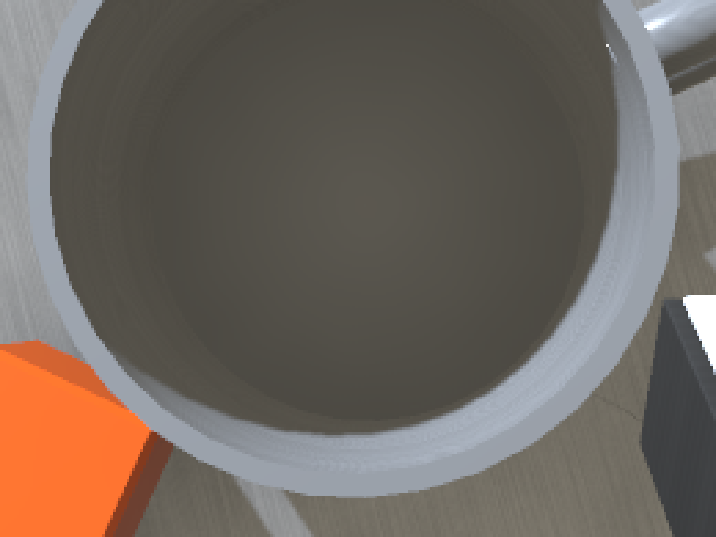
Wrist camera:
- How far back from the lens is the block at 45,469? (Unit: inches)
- Close to 9.0 inches.
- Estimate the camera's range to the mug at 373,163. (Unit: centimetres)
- Roughly 25.3 centimetres from the viewpoint.
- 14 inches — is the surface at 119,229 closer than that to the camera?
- yes
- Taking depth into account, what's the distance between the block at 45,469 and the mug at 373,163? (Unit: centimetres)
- Estimated: 7.7 centimetres.
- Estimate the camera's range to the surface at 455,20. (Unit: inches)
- The camera is 10.0 inches from the surface at 455,20.
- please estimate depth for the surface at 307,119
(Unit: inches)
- Close to 10.0 inches.
